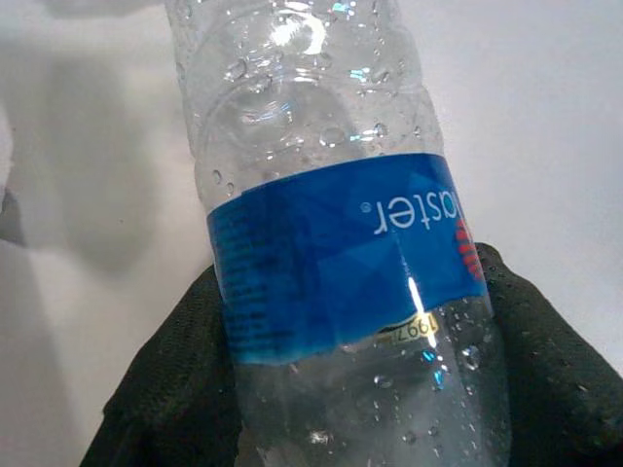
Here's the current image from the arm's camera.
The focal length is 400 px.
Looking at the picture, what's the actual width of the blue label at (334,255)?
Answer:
2.8cm
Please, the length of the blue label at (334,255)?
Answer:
4.6cm
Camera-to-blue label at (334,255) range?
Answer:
6.2cm
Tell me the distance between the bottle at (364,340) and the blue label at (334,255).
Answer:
1.4cm
